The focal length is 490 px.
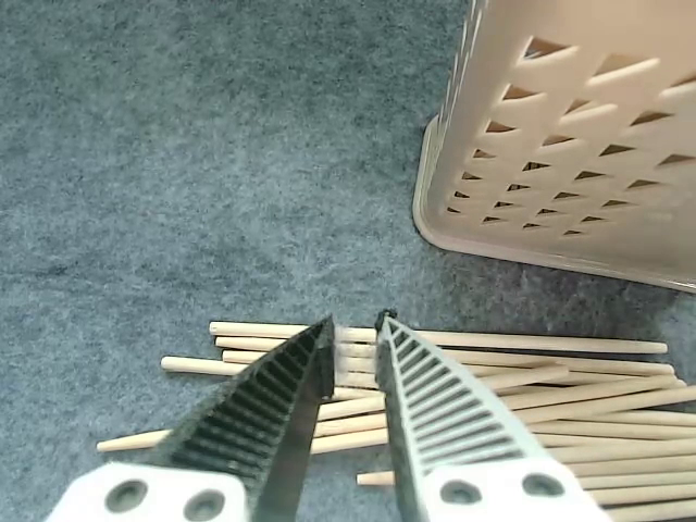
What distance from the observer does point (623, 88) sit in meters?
0.11

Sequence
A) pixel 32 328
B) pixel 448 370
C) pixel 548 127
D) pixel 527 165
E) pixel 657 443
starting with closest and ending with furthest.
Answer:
pixel 448 370, pixel 548 127, pixel 527 165, pixel 657 443, pixel 32 328

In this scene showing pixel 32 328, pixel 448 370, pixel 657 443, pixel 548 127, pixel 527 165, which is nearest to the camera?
pixel 448 370

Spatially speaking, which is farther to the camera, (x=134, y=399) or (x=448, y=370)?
(x=134, y=399)

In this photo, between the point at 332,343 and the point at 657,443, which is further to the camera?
the point at 657,443

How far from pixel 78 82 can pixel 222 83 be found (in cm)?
7.4

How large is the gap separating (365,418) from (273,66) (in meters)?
0.18

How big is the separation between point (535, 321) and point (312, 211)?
11.1cm

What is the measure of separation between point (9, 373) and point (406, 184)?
0.632 ft

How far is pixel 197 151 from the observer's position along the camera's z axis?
241mm

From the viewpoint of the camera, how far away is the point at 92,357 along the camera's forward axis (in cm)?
21.0

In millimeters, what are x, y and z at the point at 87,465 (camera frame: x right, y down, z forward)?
(-104, 82, 197)

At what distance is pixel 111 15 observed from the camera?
0.877ft

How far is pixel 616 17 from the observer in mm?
93

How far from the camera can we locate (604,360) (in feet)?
0.68

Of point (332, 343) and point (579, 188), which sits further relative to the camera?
point (579, 188)

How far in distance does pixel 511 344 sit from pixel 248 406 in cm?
13.9

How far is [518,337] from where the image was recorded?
0.21m

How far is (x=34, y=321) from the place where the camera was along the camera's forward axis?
21.5cm

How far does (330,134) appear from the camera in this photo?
0.800ft

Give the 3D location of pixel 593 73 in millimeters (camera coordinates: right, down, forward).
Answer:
(54, -41, 107)

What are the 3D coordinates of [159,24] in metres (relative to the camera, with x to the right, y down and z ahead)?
(-0.101, -0.126, 0.265)

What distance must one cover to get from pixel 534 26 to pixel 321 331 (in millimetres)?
88
